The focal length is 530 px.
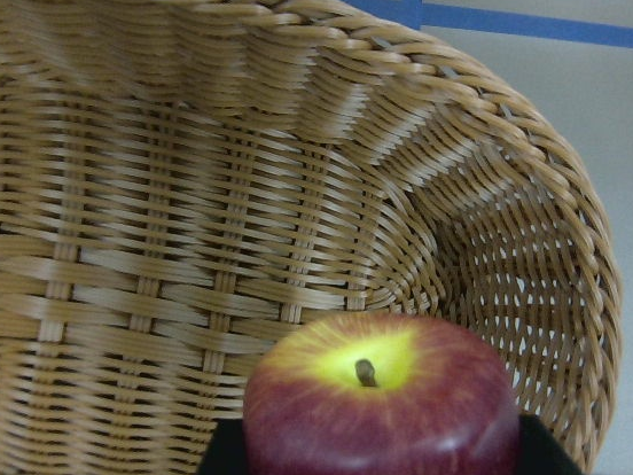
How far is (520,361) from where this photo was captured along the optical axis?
0.231 metres

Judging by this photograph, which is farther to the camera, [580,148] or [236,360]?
[580,148]

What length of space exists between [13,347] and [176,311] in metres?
0.066

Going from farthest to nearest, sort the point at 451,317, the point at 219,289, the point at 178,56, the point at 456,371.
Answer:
the point at 451,317, the point at 219,289, the point at 178,56, the point at 456,371

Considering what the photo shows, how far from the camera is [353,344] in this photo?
0.145m

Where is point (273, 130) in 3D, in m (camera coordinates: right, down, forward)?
(-0.018, -0.046, 0.230)

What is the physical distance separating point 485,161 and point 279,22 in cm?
9.4

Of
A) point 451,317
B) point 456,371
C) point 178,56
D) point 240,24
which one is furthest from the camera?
point 451,317

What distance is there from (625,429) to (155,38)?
0.993 feet

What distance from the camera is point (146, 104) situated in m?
0.222

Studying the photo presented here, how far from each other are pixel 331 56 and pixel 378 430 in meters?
0.122

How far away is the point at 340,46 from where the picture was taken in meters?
0.174

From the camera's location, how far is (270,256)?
0.234 m

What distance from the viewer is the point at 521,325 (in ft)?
0.754

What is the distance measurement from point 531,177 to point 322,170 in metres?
0.086

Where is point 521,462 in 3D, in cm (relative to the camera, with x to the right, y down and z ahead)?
(5.3, 5.8, 13.5)

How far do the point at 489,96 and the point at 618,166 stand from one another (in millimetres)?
127

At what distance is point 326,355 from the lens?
142 mm

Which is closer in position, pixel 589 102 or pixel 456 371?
pixel 456 371

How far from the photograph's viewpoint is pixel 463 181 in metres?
0.222

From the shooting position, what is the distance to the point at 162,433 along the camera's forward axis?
0.233m

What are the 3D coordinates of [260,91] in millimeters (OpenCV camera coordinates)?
(-21, -57, 208)

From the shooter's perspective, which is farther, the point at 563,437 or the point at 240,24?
the point at 563,437
